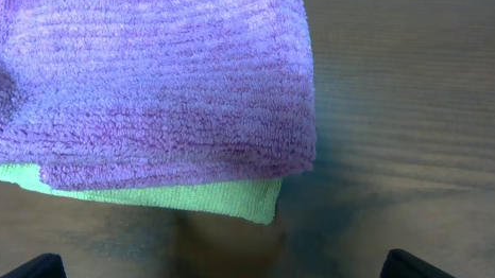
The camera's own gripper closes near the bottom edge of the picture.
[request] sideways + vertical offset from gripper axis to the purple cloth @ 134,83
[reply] 1.4 inches to the left, 1.2 inches up
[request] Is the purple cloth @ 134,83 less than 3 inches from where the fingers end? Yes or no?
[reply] no
